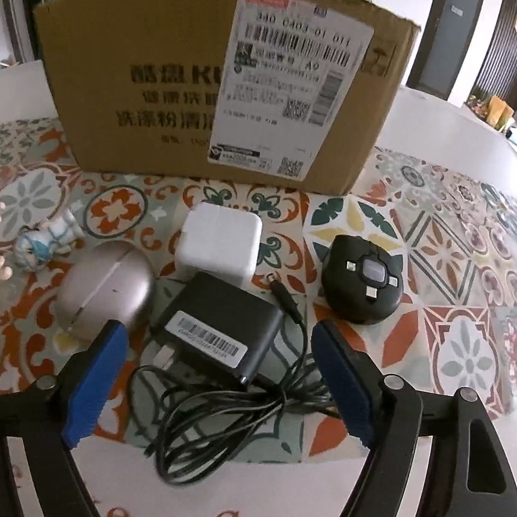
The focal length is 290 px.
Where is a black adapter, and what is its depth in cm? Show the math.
Pixel: (221, 329)
Endpoints: (194, 369), (238, 287)
Size in pixels = sqrt((238 - 194)^2 + (369 - 287)^2) = 93 px
True size: about 4.5 cm
Depth = focal length * true size / size in pixels = 290 * 4.5 / 93 = 14.0 cm
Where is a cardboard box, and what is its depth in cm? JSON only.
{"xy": [135, 49], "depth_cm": 13.6}
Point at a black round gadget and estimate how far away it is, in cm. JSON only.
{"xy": [362, 280], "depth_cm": 15.0}
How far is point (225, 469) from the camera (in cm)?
11.4
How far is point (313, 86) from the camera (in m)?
0.147
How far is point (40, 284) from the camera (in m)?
0.167
